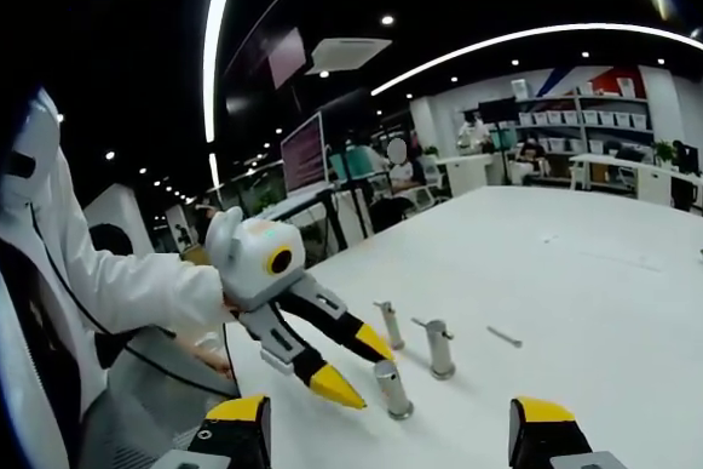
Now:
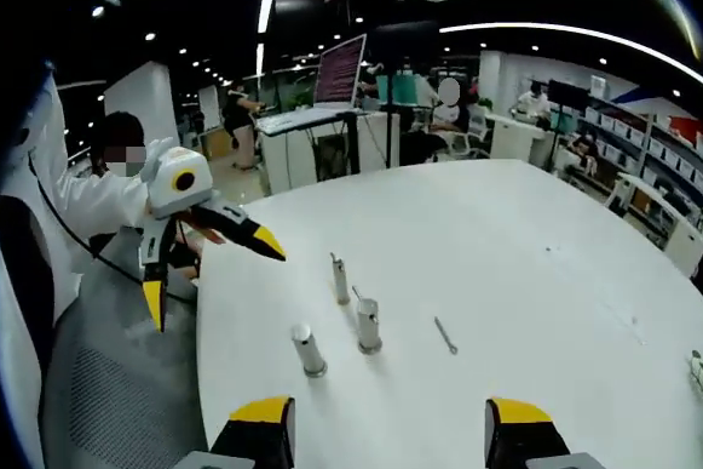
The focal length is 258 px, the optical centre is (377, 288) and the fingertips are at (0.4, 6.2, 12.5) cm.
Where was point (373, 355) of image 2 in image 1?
[450, 379]
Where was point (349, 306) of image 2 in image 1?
[405, 347]
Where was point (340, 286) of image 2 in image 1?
[392, 331]
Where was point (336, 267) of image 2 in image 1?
[386, 310]
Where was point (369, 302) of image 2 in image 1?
[435, 323]
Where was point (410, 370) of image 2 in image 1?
[490, 376]
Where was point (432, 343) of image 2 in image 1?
[497, 346]
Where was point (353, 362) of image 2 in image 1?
[436, 391]
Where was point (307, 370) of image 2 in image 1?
[394, 413]
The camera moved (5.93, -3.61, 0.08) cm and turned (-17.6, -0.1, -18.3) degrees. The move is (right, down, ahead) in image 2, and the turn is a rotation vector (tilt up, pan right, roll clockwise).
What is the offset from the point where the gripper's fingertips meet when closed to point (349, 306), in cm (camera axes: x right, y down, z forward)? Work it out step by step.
Same point in image 1: (405, 347)
Lens distortion: small
Without the rotation = (405, 347) rotated by (17.6, 0.1, 18.3) degrees = (398, 274)
Parallax in x = 398 - 349 = 49 px
Pixels from centre = 398 - 377 = 21 px
Depth = (focal length · move right - pixels from centre · move ahead) / parallax = (258 · 5.93 - 21 · 0.08) / 49 = (1529.94 - 1.68) / 49 = 1528.26 / 49 = 31.2 cm
Right of the camera = (x - centre x) · depth / focal length = (349 - 377) · 31.2 / 258 = -3.4 cm
Down from the camera = (y - centre y) · depth / focal length = (306 - 288) · 31.2 / 258 = 2.2 cm
Offset = (right, down, depth) - fingertips = (-3.4, 2.2, 31.2) - (0.4, 6.2, 12.5) = (-3.8, -4.0, 18.7) cm
Between the fingers? no
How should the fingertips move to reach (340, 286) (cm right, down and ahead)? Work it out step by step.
Same point in image 1: (392, 331)
Lens distortion: small
Without the rotation = (392, 331) rotated by (17.6, 0.1, 18.3) degrees = (391, 255)
Parallax in x = 391 - 340 = 51 px
Pixels from centre = 391 - 377 = 14 px
Depth = (focal length · move right - pixels from centre · move ahead) / parallax = (258 · 5.93 - 14 · 0.08) / 51 = (1529.94 - 1.12) / 51 = 1528.82 / 51 = 30.0 cm
Right of the camera = (x - centre x) · depth / focal length = (340 - 377) · 30.0 / 258 = -4.3 cm
Down from the camera = (y - centre y) · depth / focal length = (286 - 288) · 30.0 / 258 = -0.2 cm
Offset = (right, down, depth) - fingertips = (-4.3, -0.2, 30.0) - (0.4, 6.2, 12.5) = (-4.7, -6.4, 17.5) cm
Between the fingers? no
